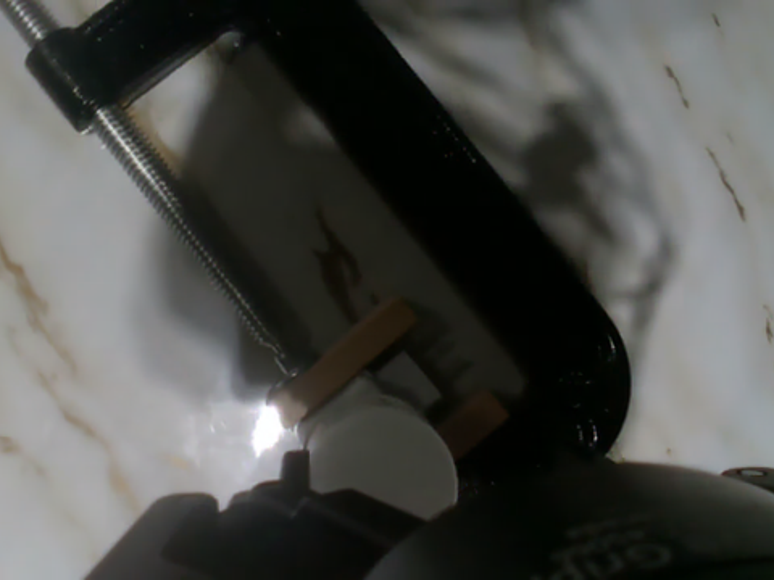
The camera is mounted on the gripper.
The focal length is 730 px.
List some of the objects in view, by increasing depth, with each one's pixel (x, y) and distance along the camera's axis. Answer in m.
1. brown wooden block: [479, 416], 0.314 m
2. brown wooden block: [299, 398], 0.314 m

